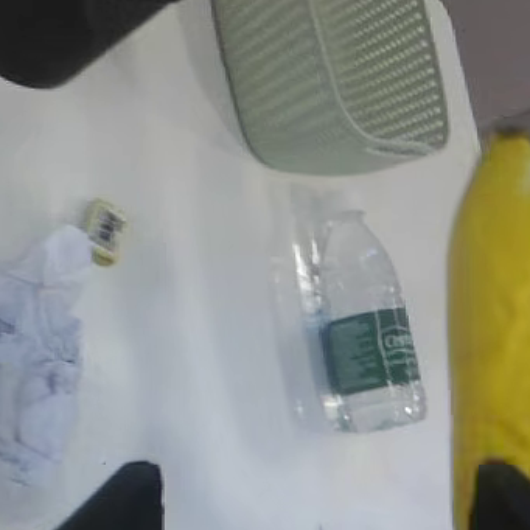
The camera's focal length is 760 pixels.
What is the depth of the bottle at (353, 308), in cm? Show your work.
Real span ≈ 15.1 cm
Edges: (334, 220), (380, 429)
Span in the image = √((380 - 334)² + (429 - 220)²) = 214 px
Depth = focal length · real span / span in the image = 760 · 15.1 / 214 = 53.6 cm
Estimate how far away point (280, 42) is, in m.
0.491
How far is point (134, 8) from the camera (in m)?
0.363
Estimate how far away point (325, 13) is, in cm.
63.1
